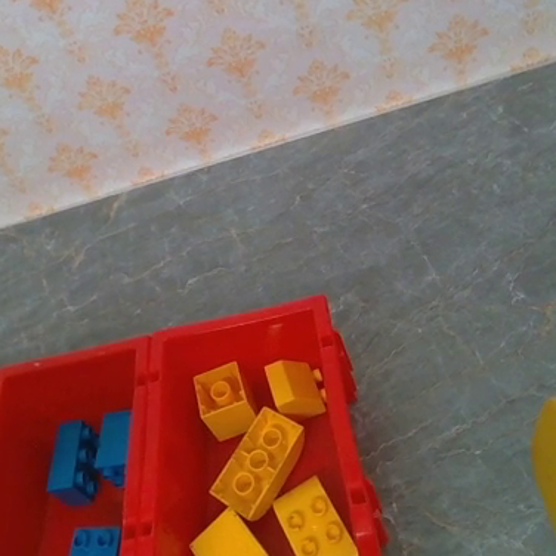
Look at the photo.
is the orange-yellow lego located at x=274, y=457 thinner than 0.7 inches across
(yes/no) no
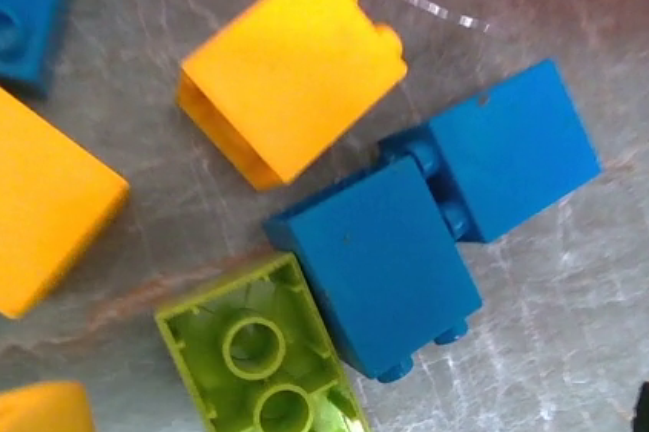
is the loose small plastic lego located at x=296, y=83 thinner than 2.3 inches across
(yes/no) yes
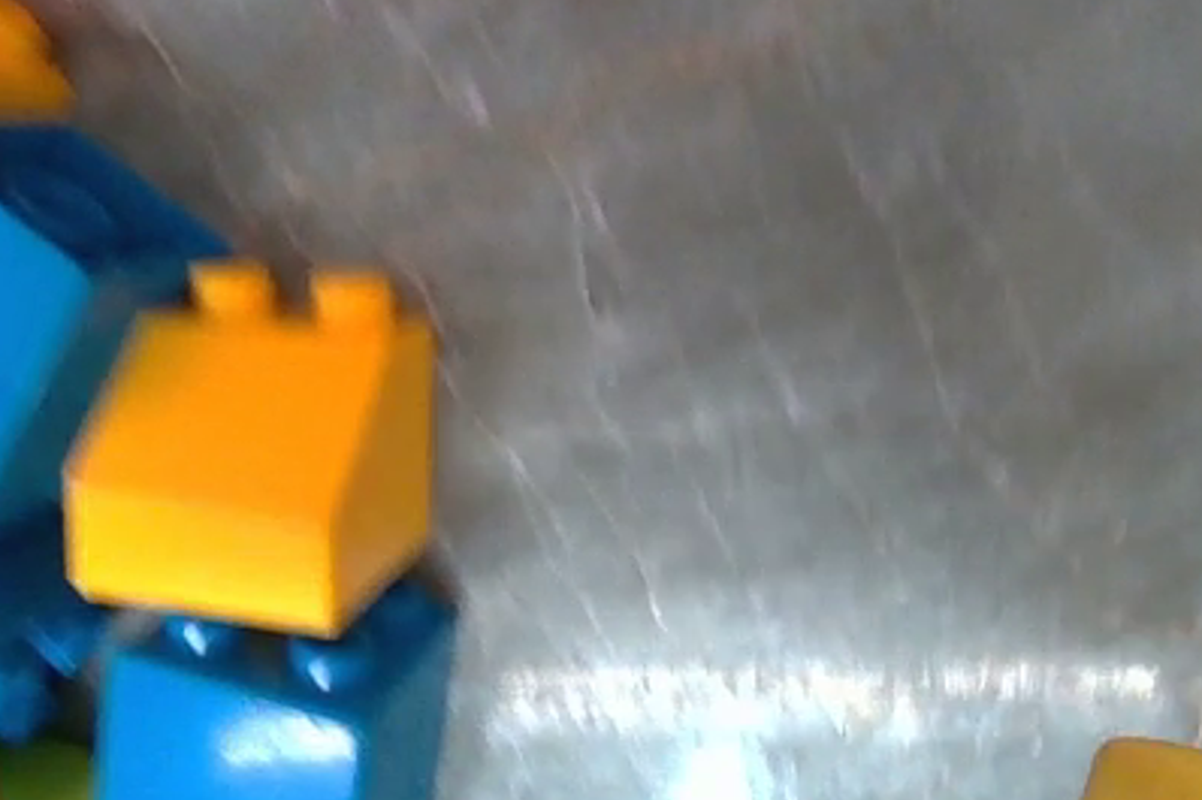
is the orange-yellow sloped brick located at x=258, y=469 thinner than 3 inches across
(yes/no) yes
